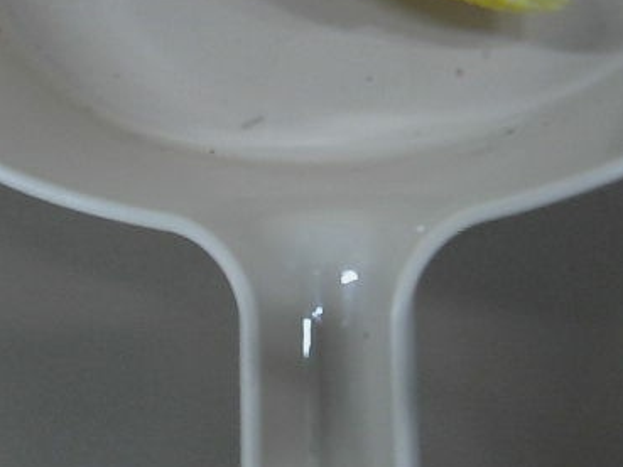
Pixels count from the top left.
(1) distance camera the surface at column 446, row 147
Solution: 7.1 in or so.
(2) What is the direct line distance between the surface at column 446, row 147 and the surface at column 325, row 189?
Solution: Roughly 1.3 in.
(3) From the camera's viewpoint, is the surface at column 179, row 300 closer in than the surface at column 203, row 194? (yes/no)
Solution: no
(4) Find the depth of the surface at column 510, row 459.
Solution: The camera is 8.9 in from the surface at column 510, row 459.
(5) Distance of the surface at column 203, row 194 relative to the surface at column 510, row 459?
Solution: Around 4.9 in, point to point.
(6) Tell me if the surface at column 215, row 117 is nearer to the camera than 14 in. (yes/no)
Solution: yes
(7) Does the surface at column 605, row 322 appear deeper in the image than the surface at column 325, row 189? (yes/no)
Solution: yes
